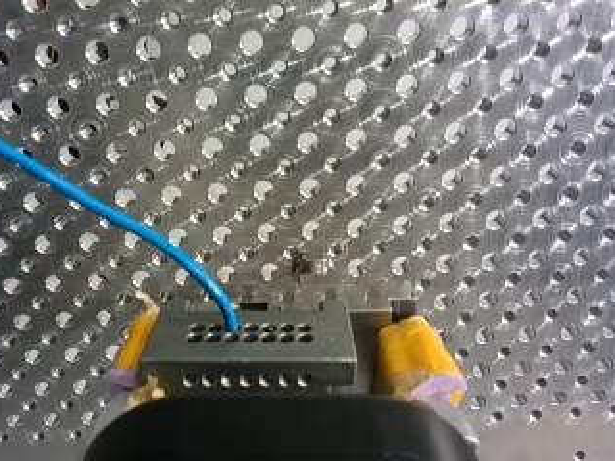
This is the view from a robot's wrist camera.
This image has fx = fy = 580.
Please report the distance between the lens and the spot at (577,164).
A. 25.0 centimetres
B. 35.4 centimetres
A
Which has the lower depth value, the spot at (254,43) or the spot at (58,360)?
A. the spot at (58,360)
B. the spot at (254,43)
B
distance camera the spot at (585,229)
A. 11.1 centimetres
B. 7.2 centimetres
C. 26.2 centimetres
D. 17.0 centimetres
C
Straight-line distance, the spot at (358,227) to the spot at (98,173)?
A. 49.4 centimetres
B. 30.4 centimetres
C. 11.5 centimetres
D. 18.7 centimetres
C
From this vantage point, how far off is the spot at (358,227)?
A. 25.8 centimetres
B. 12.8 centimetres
A
